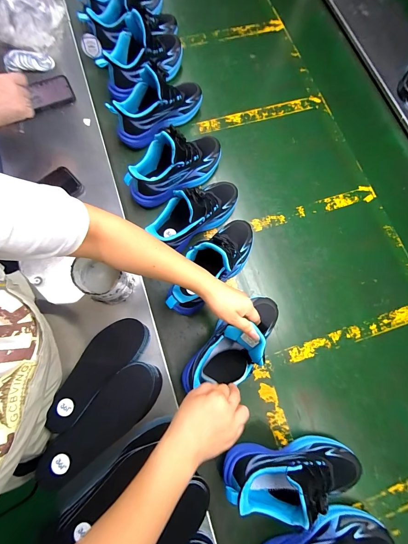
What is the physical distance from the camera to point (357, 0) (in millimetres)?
769

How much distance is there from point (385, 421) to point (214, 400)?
43.9 centimetres

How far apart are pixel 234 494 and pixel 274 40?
1104 mm

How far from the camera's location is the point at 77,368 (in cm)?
45.9

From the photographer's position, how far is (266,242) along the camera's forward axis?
599 millimetres

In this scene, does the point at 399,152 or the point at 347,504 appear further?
the point at 399,152

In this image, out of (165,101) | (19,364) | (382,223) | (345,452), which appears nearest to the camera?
(19,364)

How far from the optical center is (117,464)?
0.47 meters

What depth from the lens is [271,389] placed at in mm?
534

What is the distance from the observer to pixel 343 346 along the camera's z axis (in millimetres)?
561

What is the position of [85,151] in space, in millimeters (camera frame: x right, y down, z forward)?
(-289, -295, 610)

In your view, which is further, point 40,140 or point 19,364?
point 40,140

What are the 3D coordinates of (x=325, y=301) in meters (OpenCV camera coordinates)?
(0.271, 0.065, 0.582)

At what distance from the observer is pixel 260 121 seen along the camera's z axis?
67.8 centimetres

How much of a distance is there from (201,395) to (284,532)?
1.213 feet

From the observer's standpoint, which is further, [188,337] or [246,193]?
[246,193]

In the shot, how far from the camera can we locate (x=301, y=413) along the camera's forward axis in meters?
0.54

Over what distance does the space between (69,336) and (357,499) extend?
2.116 ft

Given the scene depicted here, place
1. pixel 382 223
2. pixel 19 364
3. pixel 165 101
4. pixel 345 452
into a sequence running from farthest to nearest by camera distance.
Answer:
pixel 382 223 > pixel 165 101 > pixel 345 452 > pixel 19 364

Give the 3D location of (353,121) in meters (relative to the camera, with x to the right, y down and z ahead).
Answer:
(0.427, -0.430, 0.728)

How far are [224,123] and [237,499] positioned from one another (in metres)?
0.78

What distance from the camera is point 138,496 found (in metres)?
0.26

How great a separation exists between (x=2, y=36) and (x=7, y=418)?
34.65 inches
